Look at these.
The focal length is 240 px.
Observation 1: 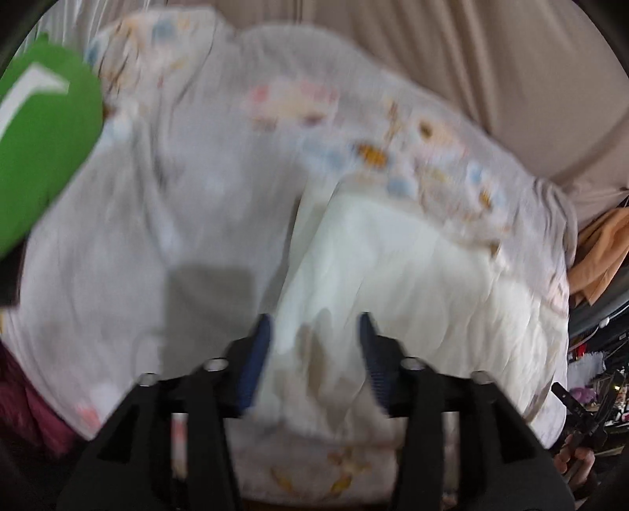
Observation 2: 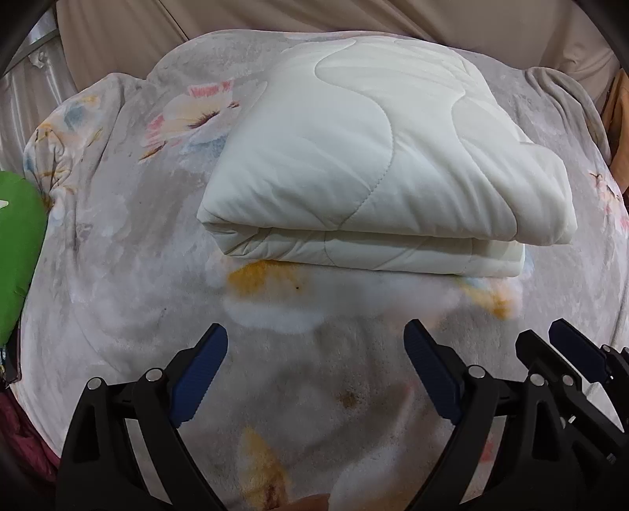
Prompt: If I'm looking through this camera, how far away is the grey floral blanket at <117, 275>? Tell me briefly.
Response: Approximately 19.5 centimeters.

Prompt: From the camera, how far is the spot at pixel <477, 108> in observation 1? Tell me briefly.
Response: Approximately 46.6 centimeters.

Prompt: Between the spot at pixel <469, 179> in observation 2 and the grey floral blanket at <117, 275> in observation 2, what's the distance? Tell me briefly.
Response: Somewhere around 30.6 centimeters.

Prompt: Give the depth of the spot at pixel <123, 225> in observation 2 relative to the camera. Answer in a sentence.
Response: It's roughly 22.5 centimeters from the lens.

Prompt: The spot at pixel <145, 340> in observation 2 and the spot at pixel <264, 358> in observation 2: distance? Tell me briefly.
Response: Around 11.5 centimeters, point to point.

